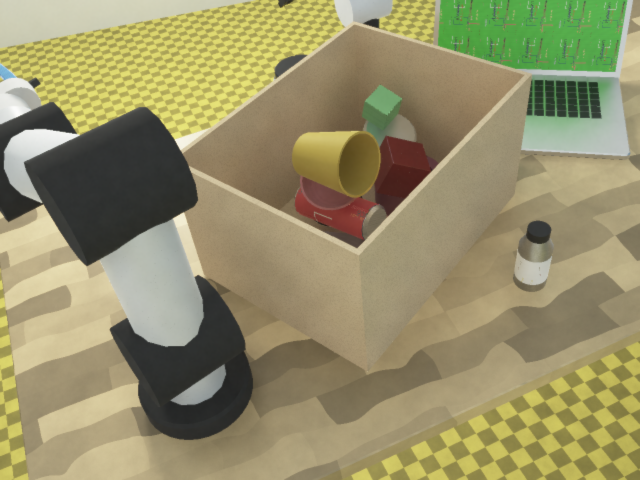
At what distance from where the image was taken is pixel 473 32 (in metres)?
1.285

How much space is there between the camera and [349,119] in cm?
116.8

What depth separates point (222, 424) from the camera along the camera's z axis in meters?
0.832

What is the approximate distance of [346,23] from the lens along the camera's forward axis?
1165 millimetres

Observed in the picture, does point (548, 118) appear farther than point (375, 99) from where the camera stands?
Yes

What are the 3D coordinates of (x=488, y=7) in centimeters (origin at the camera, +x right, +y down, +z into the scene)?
(30.9, -42.6, 126.1)

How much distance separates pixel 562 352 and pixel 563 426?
921 millimetres

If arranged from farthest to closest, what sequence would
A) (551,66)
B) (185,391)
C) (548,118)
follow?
(551,66) > (548,118) > (185,391)

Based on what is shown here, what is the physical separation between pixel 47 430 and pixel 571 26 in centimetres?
108.1

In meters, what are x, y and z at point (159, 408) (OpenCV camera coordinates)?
(-0.195, 0.204, 0.834)

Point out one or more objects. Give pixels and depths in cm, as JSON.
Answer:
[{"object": "bottle", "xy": [533, 257], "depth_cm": 90.1}, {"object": "cube", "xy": [401, 167], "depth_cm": 97.3}]

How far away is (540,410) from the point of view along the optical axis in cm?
172.7

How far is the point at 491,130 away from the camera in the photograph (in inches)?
35.14

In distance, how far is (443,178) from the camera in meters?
0.828

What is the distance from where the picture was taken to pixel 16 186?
780mm

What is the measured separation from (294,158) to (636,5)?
96.9 centimetres

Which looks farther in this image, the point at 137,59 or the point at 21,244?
the point at 137,59

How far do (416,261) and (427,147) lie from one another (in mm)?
328
